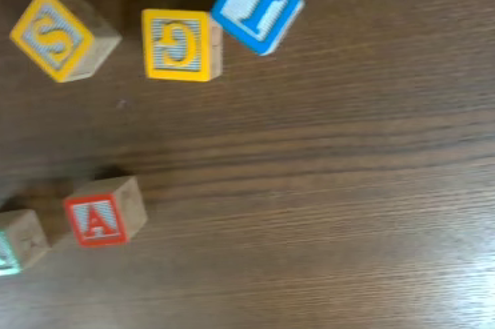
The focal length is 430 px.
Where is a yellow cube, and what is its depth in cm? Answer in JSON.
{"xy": [182, 31], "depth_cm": 19.8}
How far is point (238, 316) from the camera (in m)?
0.295
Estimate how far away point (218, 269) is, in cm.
28.1
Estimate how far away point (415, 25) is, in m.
0.219
